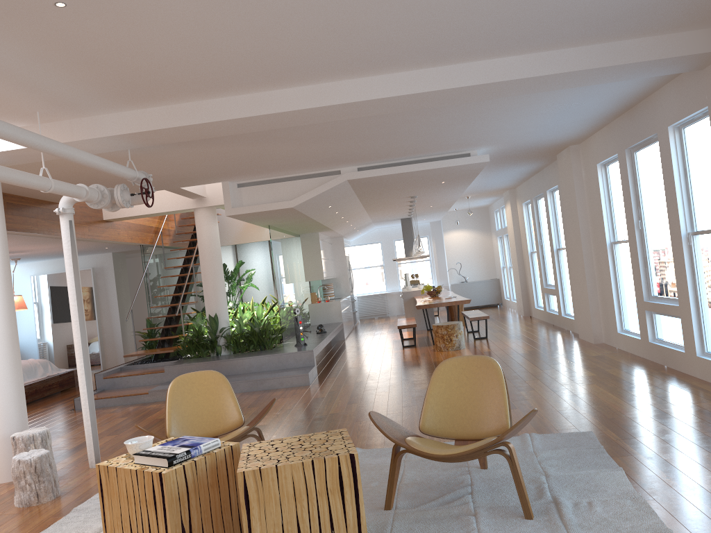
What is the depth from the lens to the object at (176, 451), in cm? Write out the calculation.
Edge pixels: (140, 464), (214, 438)
Real size parallel to the image plane ≈ 39.7 cm
Size in the image = √((214 - 140)² + (464 - 438)²) = 78 px
Focal length ≈ 620 px
Depth = focal length · real size / size in the image = 620 · 39.7 / 78 = 315.6 cm
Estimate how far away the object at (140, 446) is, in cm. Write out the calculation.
Edge pixels: (126, 448), (153, 437)
Real size parallel to the image plane ≈ 15.6 cm
Size in the image = √((153 - 126)² + (448 - 437)²) = 29 px
Depth = focal length · real size / size in the image = 620 · 15.6 / 29 = 333.5 cm
